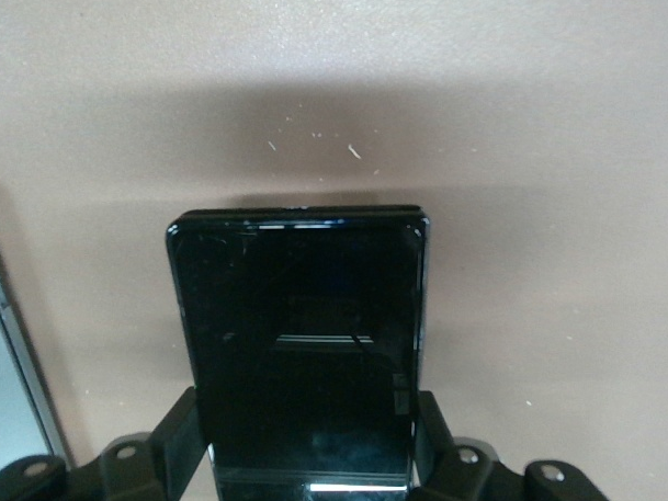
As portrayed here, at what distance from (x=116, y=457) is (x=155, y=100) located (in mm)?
110

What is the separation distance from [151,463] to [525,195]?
0.471 ft

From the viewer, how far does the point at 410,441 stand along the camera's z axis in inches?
5.26

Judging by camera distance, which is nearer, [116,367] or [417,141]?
[417,141]

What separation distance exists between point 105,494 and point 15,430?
0.142 m

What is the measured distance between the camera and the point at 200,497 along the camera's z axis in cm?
21.8

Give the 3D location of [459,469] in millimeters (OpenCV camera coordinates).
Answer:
(31, 54, 103)

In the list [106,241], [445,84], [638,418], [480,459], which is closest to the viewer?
[480,459]

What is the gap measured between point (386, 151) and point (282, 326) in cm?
7.0

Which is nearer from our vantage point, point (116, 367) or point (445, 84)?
point (445, 84)

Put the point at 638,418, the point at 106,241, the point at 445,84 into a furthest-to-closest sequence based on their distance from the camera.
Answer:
the point at 638,418 → the point at 106,241 → the point at 445,84

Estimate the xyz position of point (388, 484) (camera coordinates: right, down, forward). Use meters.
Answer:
(0.018, 0.078, 0.140)

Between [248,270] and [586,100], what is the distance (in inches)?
4.80

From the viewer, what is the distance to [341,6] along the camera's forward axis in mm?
131

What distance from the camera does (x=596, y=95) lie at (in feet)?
0.449

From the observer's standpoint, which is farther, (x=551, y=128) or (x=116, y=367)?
(x=116, y=367)

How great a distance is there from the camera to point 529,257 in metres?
0.160

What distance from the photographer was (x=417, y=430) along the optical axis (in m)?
0.134

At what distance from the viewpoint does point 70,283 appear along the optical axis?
173 millimetres

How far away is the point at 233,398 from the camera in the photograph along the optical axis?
132mm

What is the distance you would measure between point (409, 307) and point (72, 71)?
13.4 centimetres

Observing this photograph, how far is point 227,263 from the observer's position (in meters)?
0.116

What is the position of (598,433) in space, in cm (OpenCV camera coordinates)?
(12.2, 8.4, 19.1)
